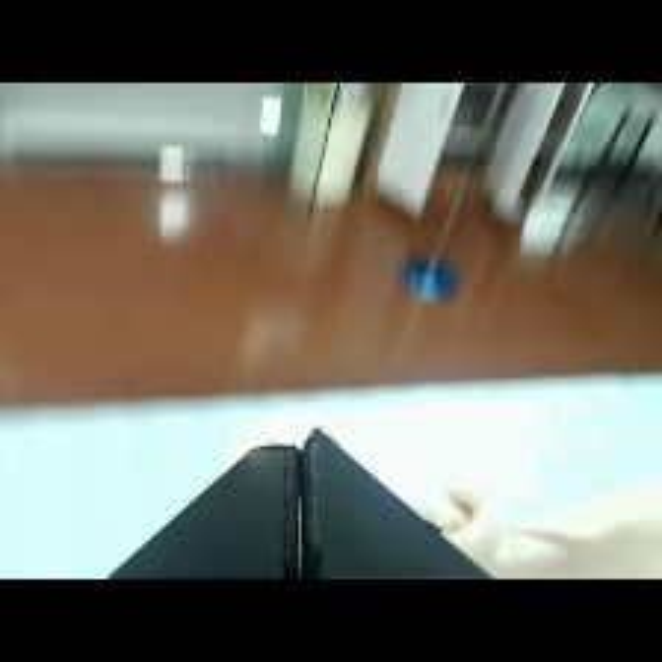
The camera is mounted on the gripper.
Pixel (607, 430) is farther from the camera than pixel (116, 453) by 201 millimeters.
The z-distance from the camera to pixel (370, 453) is 942 millimeters.
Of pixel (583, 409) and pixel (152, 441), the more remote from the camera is pixel (583, 409).
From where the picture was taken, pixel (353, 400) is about 1011 millimeters away.
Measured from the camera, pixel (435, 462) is 953 millimeters away.
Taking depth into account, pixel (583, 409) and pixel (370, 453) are 375 millimeters apart.
